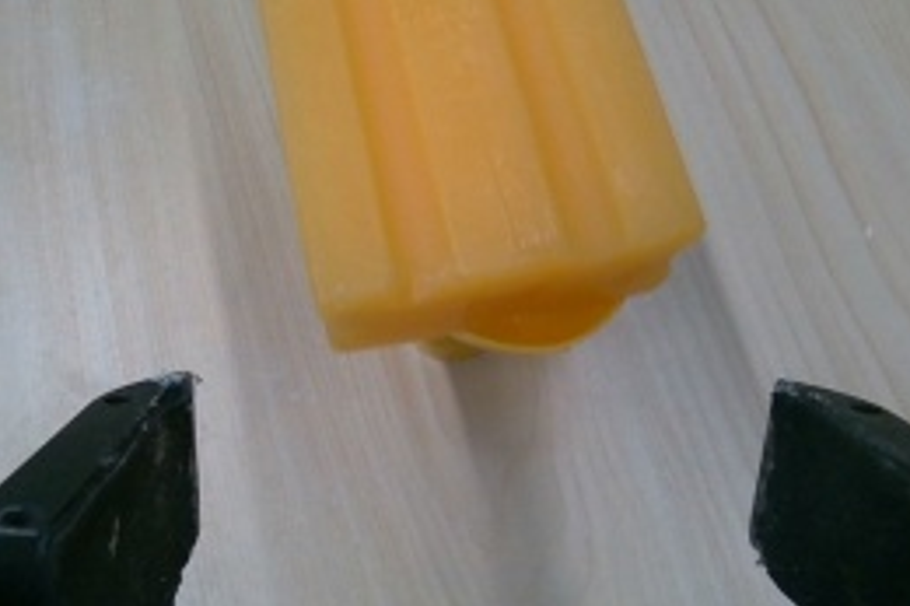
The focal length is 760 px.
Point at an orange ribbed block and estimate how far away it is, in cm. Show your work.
Location: (498, 201)
Opposite edges: (292, 164), (661, 100)
Span in the image = sqrt((661 - 292)**2 + (164 - 100)**2) = 375 px
True span ~ 7.1 cm
Depth = focal length * true span / span in the image = 760 * 7.1 / 375 = 14.4 cm
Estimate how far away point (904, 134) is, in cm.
23.2
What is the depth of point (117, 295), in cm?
22.7
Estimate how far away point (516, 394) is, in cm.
21.3
